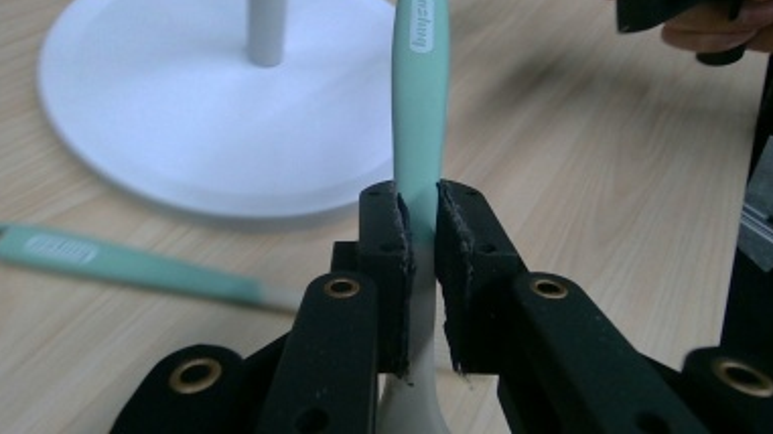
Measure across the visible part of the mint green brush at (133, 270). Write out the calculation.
True span ≈ 1.3 cm
Edge pixels: (131, 283), (138, 249)
Span in pixels = √((138 − 131)² + (283 − 249)²) = 35 px
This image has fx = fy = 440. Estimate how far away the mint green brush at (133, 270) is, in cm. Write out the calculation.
Distance from the camera = focal length × true span / span in pixels = 440 × 1.3 / 35 = 16.3 cm
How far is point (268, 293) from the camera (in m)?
0.172
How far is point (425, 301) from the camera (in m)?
0.097
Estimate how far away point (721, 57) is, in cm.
26.7
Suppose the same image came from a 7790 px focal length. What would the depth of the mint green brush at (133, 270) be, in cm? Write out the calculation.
Distance from the camera = focal length × true span / span in pixels = 7790 × 1.3 / 35 = 289.3 cm
